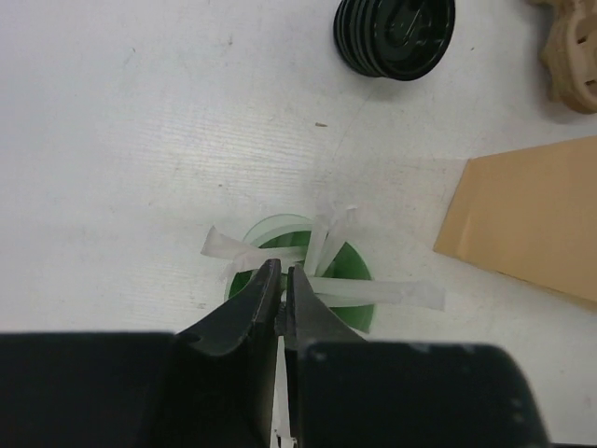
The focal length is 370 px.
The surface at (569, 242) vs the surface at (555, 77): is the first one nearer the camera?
yes
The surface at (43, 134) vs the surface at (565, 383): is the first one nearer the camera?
yes
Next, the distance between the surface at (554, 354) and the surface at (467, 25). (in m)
0.400 m
